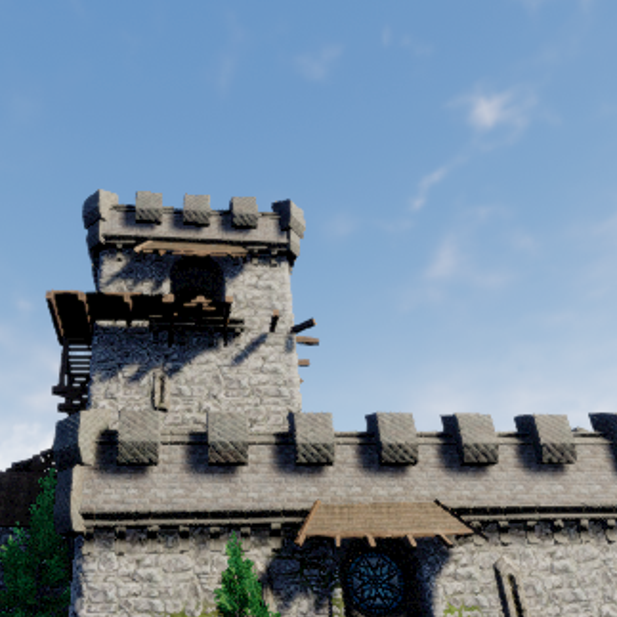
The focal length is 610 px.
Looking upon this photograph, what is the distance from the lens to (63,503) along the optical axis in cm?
1818

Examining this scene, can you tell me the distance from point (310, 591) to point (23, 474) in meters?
19.9

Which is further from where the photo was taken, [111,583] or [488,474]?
[488,474]

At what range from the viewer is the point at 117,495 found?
18.7 metres

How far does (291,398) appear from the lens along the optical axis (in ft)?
93.8

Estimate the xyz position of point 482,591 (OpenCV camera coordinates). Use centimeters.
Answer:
(569, 944, 1987)

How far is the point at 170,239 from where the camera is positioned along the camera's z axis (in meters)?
32.0

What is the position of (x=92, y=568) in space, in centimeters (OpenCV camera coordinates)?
(-673, 811, 1765)

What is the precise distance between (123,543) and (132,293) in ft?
41.1

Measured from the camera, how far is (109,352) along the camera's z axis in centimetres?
2800

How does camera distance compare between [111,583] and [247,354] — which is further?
[247,354]

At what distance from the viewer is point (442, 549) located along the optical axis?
2040 centimetres

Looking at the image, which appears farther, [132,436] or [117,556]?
[132,436]

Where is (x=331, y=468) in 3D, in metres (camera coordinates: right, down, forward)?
(0.73, 5.65, 20.81)

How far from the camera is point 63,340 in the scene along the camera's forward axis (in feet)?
97.2

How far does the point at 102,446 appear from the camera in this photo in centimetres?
1954

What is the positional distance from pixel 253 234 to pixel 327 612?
20.3 metres

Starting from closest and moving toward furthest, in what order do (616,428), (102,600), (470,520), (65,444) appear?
(102,600), (65,444), (470,520), (616,428)

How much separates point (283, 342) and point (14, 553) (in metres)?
15.4

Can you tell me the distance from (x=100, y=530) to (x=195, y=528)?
10.0 ft

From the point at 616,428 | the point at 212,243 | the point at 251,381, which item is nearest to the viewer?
the point at 616,428

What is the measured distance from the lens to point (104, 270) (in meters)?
30.6

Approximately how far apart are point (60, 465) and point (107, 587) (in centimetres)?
436
